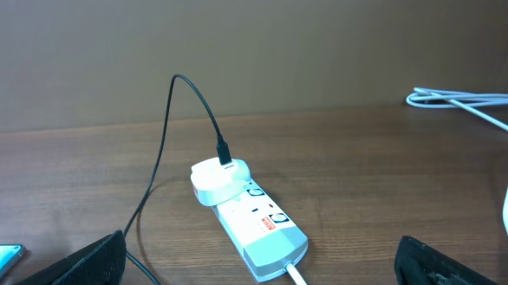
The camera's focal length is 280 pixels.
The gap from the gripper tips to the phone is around 37.0 cm.
